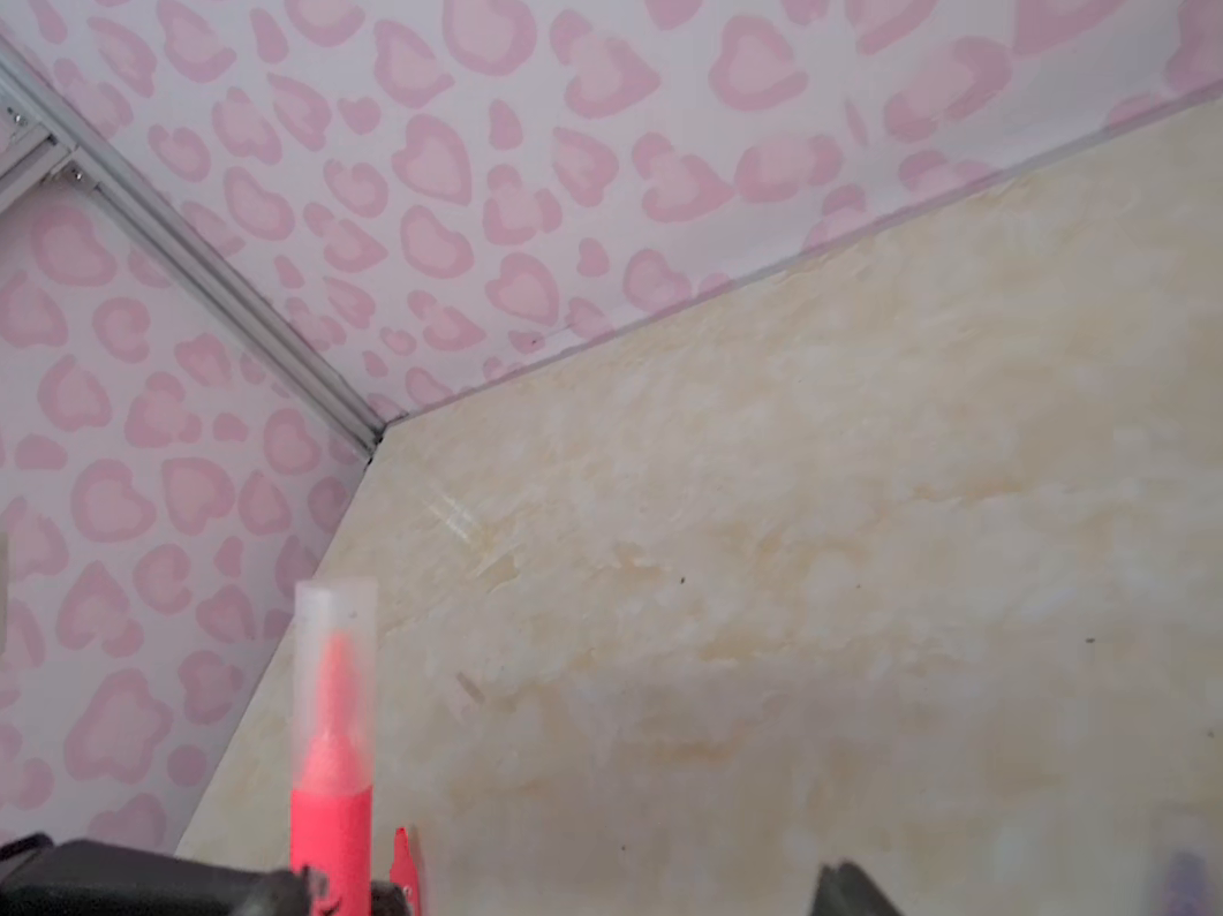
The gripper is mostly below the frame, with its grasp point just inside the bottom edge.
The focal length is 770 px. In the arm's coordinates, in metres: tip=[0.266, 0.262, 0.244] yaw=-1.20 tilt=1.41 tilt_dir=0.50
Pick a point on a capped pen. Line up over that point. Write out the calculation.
Capped pen: pixel (331, 853)
Spot straight below the gripper: below the picture
Offset right in the picture ≈ -0.054 m
Offset up in the picture ≈ 0.026 m
Picture right, in the arm's axes = (cos(yaw), sin(yaw)) = (cos(-1.20), sin(-1.20)) = (0.362, -0.932)
Picture up, in the arm's axes = (-sin(yaw), cos(yaw)) = (0.932, 0.362)
Move = offset right × picture right + offset up × picture up = -0.054 × (0.362, -0.932) + 0.026 × (0.932, 0.362) = (0.005, 0.060) m
Goal = tip + move = (0.266, 0.262) + (0.005, 0.060) = (0.271, 0.322) m
Length of the move = √(0.005² + 0.060²) = 0.060 m
Lined up before the move (within 0.02 m)? 0.060 ≥ 0.02, so no
